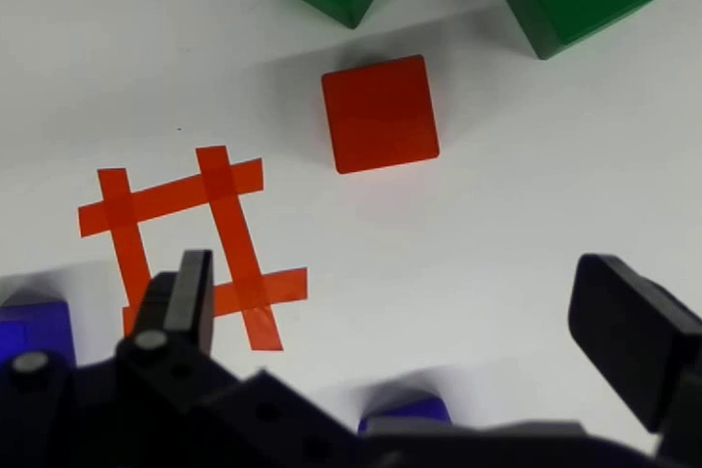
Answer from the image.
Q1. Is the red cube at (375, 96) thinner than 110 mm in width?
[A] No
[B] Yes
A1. [B] Yes

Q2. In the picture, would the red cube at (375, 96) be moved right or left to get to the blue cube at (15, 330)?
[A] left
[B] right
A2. [A] left

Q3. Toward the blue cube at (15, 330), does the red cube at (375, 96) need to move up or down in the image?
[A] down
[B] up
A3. [A] down

